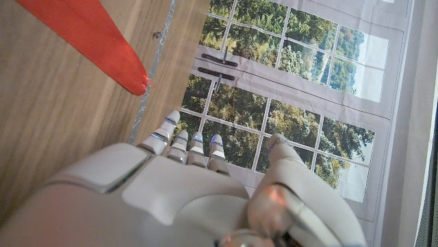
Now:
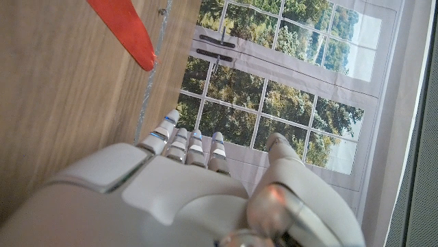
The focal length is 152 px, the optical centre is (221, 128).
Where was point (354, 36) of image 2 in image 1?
[361, 56]
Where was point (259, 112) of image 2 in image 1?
[262, 132]
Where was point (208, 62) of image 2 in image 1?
[210, 81]
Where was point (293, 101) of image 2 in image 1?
[297, 122]
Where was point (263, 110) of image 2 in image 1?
[266, 130]
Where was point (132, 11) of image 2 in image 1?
[118, 36]
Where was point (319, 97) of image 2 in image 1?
[325, 118]
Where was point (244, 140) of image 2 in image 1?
[246, 161]
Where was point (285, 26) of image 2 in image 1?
[288, 46]
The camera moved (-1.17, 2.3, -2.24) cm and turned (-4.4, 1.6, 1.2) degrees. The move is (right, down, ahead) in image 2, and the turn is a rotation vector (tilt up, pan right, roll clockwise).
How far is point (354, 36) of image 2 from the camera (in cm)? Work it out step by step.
Match in image 1: (361, 56)
Lens distortion: small, but non-square pixels can throw off triangulation
Depth by eye ≈ 58.3 cm
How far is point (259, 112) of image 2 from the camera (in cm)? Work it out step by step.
Match in image 1: (262, 132)
Lens distortion: small
With the camera's turn undone = (262, 132) rotated by (4.4, -1.6, -1.2) degrees = (257, 120)
Disparity in y = 120 - 112 = 8 px, too small to triangulate
Depth by eye ≈ 53.3 cm
